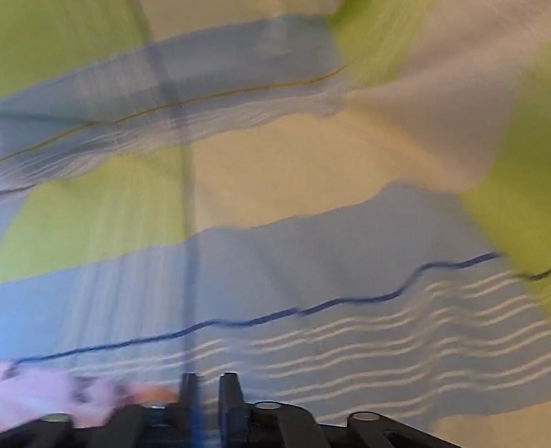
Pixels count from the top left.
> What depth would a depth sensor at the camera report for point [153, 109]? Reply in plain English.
Around 0.405 meters.
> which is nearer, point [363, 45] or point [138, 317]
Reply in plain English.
It's point [138, 317].
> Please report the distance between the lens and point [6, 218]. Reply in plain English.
The depth is 0.350 meters.
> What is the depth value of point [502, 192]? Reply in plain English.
Around 0.212 meters.
